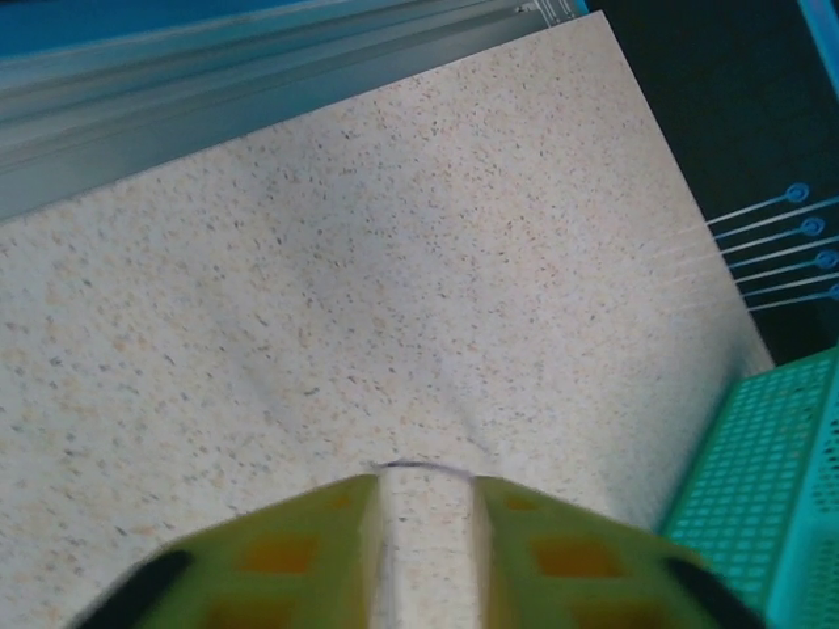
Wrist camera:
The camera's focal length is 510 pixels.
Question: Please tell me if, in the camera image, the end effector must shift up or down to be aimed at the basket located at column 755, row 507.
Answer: down

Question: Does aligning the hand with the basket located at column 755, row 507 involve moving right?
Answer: yes

